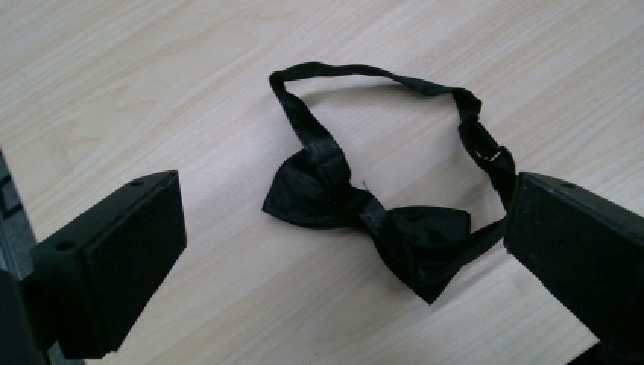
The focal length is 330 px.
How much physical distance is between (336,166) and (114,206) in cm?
9.5

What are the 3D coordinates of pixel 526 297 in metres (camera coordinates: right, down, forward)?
(0.098, 0.055, 0.158)

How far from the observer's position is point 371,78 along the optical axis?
0.19m

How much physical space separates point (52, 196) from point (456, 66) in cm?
25.2

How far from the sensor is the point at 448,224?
0.534ft

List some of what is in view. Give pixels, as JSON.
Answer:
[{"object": "black bow tie", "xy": [365, 221]}]

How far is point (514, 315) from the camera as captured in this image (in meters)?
0.16

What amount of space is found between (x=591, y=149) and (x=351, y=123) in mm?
125

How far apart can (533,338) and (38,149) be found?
0.30 m

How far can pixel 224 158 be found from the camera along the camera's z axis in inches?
7.53

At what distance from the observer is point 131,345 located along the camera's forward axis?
0.17m

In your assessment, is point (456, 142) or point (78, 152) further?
point (78, 152)

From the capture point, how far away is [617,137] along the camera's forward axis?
16.9 cm

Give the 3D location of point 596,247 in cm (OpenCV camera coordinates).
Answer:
(5.6, 1.3, 6.7)

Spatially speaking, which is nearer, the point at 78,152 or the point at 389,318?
the point at 389,318

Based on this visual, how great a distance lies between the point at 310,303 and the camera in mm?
168

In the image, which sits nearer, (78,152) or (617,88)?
(617,88)

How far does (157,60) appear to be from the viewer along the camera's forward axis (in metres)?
0.21
